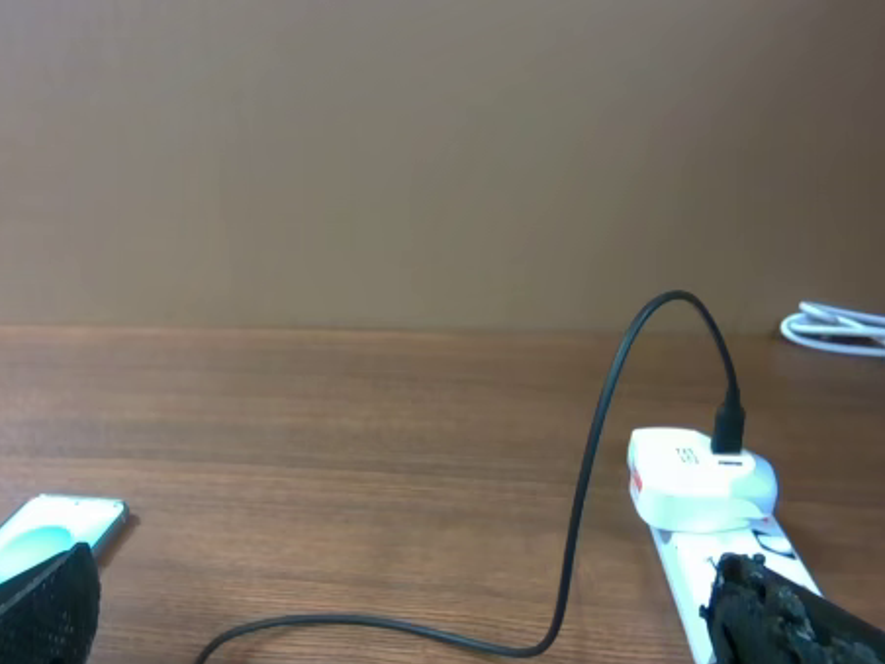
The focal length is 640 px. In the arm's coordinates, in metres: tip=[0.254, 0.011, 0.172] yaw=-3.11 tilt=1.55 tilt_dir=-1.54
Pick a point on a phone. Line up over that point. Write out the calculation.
Phone: pixel (61, 520)
Spot straight below the gripper: below the image
Offset right in the image: about -0.207 m
Offset up in the image: about 0.225 m
Image right, in the arm's axes = (cos(yaw), sin(yaw)) = (cos(-3.11), sin(-3.11)) = (-1.000, -0.032)
Image up, in the arm's axes = (-sin(yaw), cos(yaw)) = (0.032, -1.000)
Move = offset right * image right + offset up * image up = -0.207 * (-1.000, -0.032) + 0.225 * (0.032, -1.000) = (0.214, -0.218) m
New position = tip + move = (0.254, 0.011) + (0.214, -0.218) = (0.468, -0.207) m
Length of the move = sqrt(0.214^2 + (-0.218)^2) = 0.305 m
Already lined up (within 0.02 m)? 0.305 >= 0.02, so no
